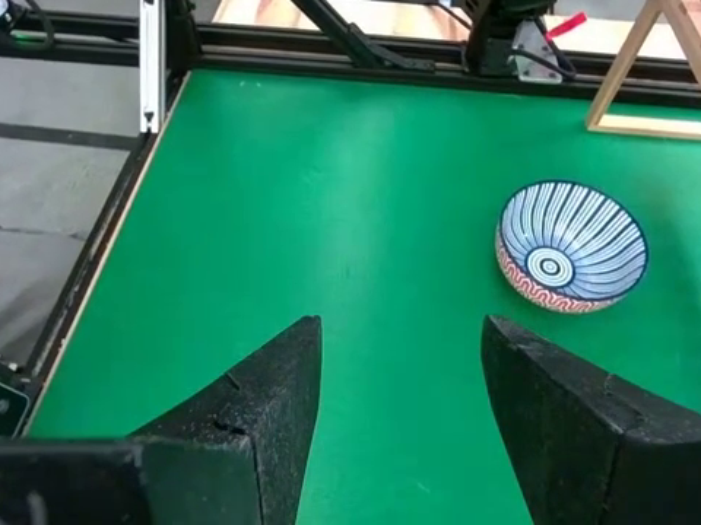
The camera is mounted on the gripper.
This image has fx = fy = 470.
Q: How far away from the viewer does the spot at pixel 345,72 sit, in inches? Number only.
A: 22.1
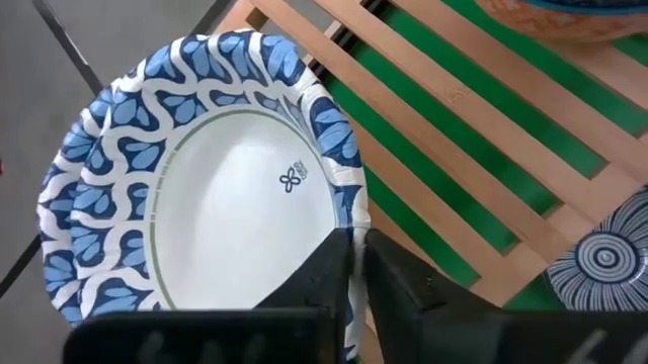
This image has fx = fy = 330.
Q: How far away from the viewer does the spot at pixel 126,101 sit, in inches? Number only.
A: 6.7
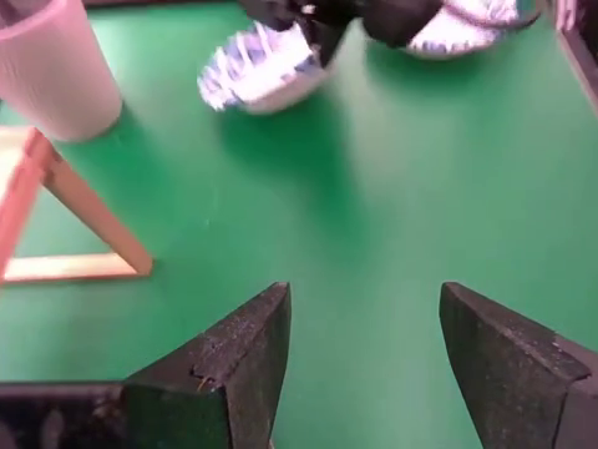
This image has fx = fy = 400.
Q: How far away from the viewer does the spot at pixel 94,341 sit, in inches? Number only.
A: 13.8
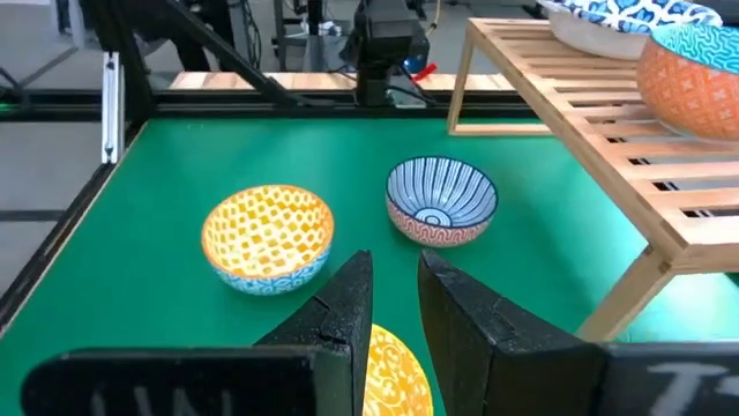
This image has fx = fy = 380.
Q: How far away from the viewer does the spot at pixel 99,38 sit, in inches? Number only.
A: 19.6
